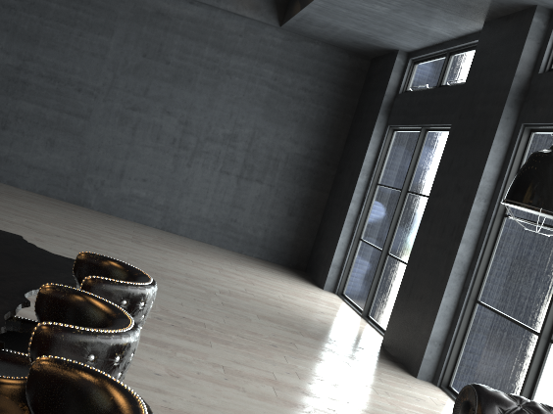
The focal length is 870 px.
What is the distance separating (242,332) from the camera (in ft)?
27.0

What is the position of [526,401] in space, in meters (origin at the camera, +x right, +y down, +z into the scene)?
(1.35, 1.06, 4.81)

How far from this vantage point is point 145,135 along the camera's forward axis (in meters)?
14.4

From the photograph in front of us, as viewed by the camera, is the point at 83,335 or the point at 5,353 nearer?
the point at 83,335

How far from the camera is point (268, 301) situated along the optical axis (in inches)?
415

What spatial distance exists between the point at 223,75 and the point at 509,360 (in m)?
8.29

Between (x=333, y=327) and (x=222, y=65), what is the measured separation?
233 inches

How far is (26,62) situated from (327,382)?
8.96 m

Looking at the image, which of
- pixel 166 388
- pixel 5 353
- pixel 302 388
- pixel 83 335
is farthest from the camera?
pixel 302 388

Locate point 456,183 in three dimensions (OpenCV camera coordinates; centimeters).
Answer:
(187, -25, 921)

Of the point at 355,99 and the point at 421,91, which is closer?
the point at 421,91

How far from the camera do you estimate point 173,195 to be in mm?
14551

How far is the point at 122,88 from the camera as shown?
14272mm

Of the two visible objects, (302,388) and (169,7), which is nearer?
(302,388)

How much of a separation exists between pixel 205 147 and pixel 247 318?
6.02m

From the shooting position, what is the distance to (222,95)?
47.6 ft

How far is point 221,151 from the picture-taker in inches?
575

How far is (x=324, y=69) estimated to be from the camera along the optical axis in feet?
48.3

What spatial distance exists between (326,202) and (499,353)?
738 cm

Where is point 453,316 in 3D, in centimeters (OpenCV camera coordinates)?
(173, 108, 868)

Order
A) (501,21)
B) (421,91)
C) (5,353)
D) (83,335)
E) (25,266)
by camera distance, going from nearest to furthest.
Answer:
(83,335), (5,353), (25,266), (501,21), (421,91)

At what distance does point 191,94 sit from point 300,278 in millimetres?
3557

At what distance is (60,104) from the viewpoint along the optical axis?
557 inches
